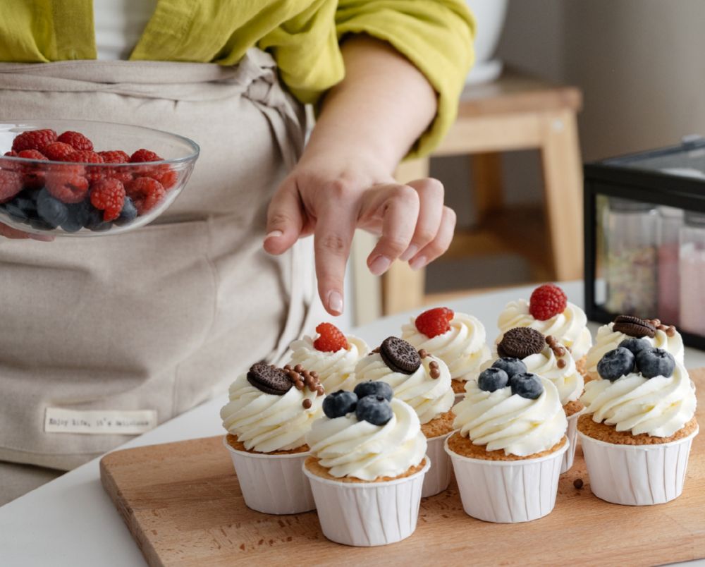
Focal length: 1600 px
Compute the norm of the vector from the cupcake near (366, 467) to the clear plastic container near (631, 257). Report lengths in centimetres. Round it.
Roughly 39 centimeters.
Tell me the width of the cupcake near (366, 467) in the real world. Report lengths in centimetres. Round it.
Roughly 6 centimeters.
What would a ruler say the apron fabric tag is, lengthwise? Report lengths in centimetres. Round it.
Roughly 7 centimeters.
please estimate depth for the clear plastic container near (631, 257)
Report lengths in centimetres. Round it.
Roughly 112 centimeters.
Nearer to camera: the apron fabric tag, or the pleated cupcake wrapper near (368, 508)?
The pleated cupcake wrapper.
